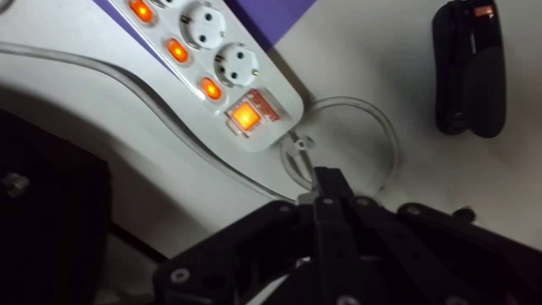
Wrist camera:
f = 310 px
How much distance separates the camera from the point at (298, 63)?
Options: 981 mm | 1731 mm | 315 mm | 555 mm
315 mm
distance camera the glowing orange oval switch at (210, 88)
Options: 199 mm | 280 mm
280 mm
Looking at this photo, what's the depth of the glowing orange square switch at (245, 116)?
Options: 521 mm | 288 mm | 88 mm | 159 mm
288 mm
